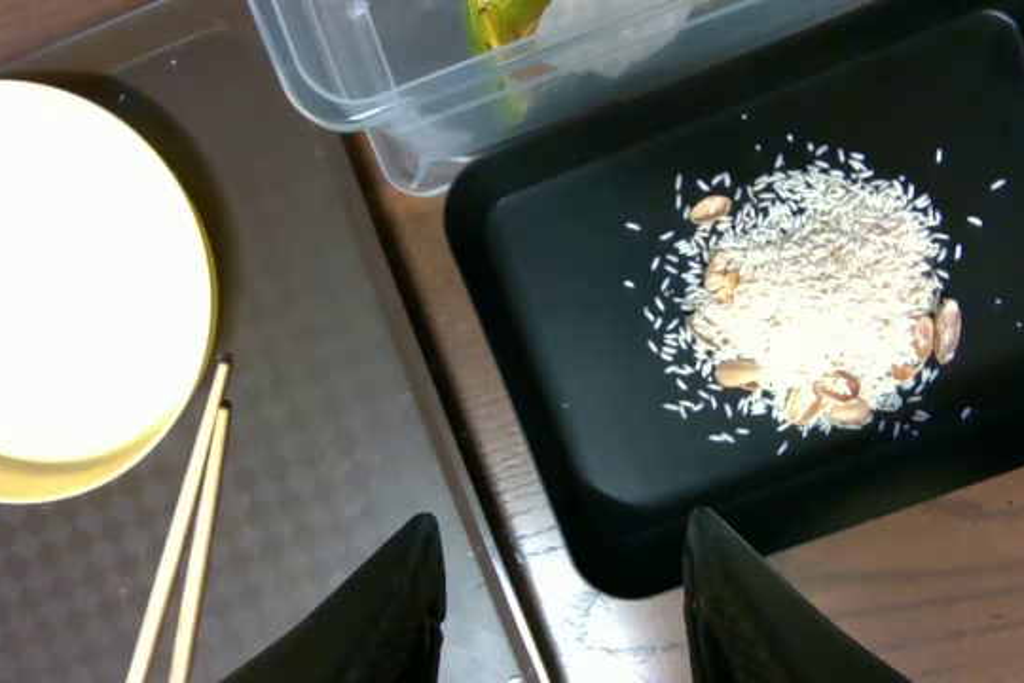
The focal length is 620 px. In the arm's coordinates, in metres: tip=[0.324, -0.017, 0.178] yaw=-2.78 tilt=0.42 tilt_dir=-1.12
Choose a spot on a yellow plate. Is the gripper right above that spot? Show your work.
Yellow plate: pixel (84, 274)
Spot straight below the gripper: (570, 409)
Offset right in the image ≈ -0.227 m
Offset up in the image ≈ 0.060 m
Image right, in the arm's axes = (cos(yaw), sin(yaw)) = (cos(-2.78), sin(-2.78)) = (-0.935, -0.354)
Image up, in the arm's axes = (-sin(yaw), cos(yaw)) = (0.354, -0.935)
Move = offset right * image right + offset up * image up = -0.227 * (-0.935, -0.354) + 0.060 * (0.354, -0.935) = (0.233, 0.024) m
New position = tip + move = (0.324, -0.017) + (0.233, 0.024) = (0.557, 0.007) m
Length of the move = sqrt(0.233^2 + 0.024^2) = 0.234 m
Lined up (within 0.02 m)? 0.234 >= 0.02, so no
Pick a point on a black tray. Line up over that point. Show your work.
Black tray: pixel (1015, 84)
Spot straight below the gripper: (570, 409)
Offset right in the image ≈ 0.193 m
Offset up in the image ≈ 0.145 m
Image right, in the arm's axes = (cos(yaw), sin(yaw)) = (cos(-2.78), sin(-2.78)) = (-0.935, -0.354)
Image up, in the arm's axes = (-sin(yaw), cos(yaw)) = (0.354, -0.935)
Move = offset right * image right + offset up * image up = 0.193 * (-0.935, -0.354) + 0.145 * (0.354, -0.935) = (-0.129, -0.204) m
New position = tip + move = (0.324, -0.017) + (-0.129, -0.204) = (0.195, -0.221) m
Length of the move = sqrt((-0.129)^2 + (-0.204)^2) = 0.241 m
Lined up already (within 0.02 m)? 0.241 >= 0.02, so no
